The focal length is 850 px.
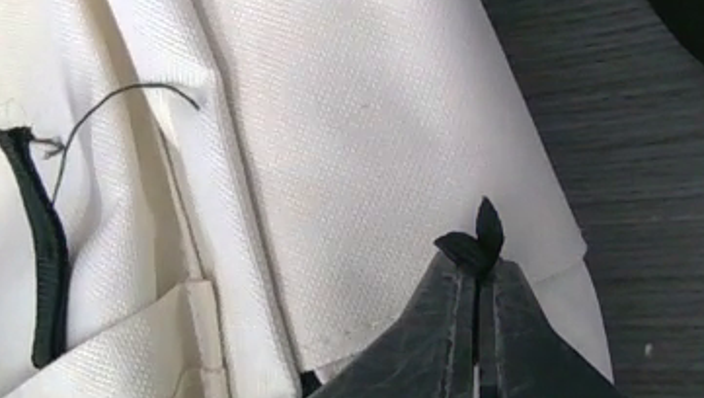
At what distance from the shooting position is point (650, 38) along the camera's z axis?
21.0cm

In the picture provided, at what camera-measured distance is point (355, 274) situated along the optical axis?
0.160 m

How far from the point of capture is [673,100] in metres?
0.211

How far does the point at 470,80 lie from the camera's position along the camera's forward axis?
15.4 centimetres

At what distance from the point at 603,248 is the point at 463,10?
11.0cm

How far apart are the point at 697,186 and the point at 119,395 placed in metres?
0.148

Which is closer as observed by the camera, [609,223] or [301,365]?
[301,365]

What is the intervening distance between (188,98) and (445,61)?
50 millimetres

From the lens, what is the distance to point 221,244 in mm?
169

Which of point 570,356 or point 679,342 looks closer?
point 570,356

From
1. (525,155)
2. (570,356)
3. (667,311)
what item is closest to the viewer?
(570,356)

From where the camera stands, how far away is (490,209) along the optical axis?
15.2cm

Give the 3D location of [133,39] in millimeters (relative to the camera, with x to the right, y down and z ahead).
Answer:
(-41, -31, 172)

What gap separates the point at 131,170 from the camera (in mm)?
180

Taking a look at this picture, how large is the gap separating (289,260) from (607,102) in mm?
107

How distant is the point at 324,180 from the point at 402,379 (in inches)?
3.00

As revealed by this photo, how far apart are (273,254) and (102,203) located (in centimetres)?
4.0

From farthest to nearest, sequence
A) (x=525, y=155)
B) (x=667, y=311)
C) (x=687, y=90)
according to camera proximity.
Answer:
(x=667, y=311)
(x=687, y=90)
(x=525, y=155)

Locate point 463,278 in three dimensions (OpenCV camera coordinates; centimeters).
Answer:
(1.7, 1.2, 12.7)

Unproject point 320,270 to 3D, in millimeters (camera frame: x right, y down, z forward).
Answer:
(-5, 13, 162)

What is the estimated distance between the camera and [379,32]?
0.156 meters

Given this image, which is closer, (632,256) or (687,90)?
(687,90)

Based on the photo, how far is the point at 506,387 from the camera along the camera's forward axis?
85 mm
